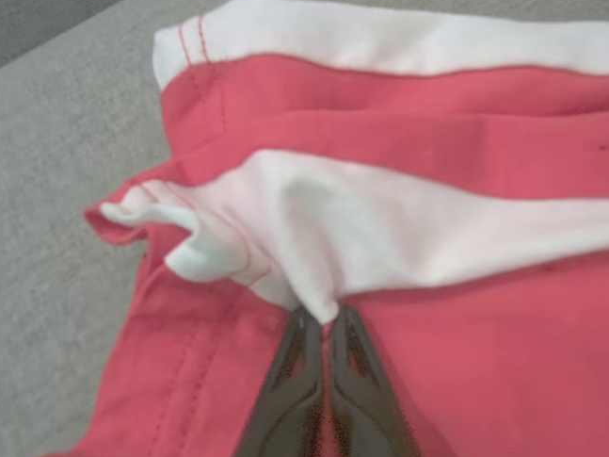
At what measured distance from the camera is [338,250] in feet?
0.322

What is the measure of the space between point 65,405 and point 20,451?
0.046 feet

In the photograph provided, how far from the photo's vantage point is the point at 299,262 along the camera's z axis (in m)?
0.096

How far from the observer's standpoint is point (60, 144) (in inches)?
5.39

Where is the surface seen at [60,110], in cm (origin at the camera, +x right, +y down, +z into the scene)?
(-7.1, -3.4, 14.2)

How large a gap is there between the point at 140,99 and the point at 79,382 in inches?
3.18

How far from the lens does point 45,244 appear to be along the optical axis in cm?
12.3

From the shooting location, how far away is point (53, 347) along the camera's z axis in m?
0.110

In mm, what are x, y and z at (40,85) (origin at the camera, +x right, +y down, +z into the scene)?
(-80, -43, 148)

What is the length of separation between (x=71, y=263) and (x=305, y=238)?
0.210ft

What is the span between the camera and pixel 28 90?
5.82 inches

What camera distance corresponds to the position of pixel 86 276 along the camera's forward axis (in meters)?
0.117

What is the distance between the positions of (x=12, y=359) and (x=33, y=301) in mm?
15

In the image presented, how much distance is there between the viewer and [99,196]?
0.418 ft

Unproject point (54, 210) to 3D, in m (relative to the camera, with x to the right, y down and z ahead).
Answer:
(-0.067, -0.005, 0.127)

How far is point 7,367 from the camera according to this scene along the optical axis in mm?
109
